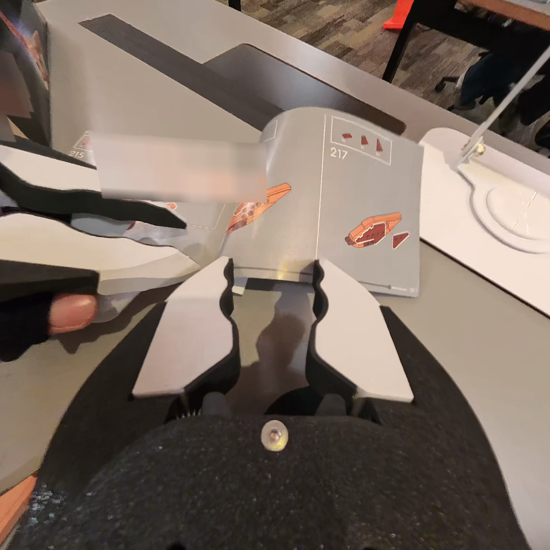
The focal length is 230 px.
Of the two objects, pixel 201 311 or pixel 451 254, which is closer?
pixel 201 311

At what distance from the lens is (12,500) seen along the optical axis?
0.111 meters

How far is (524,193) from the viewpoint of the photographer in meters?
0.221

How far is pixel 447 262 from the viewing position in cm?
19.8

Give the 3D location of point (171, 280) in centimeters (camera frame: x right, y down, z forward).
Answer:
(-5.8, 0.3, 13.0)

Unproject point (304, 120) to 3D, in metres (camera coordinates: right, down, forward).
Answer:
(0.021, -0.108, 0.162)

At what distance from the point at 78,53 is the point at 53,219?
1.126 ft

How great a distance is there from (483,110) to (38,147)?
2.585 m

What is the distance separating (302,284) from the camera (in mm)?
182

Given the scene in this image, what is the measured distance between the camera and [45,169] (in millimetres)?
118

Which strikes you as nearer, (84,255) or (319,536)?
(319,536)

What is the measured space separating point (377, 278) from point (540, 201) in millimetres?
203

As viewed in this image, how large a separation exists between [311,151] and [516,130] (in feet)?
8.158

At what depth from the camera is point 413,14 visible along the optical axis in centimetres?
109.2

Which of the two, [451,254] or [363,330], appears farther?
[451,254]

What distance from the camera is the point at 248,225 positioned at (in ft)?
0.479

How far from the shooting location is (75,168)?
12.9 cm

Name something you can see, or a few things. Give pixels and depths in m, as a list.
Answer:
- dark strip (166, 59): 0.295 m
- grey table (476, 357): 0.167 m
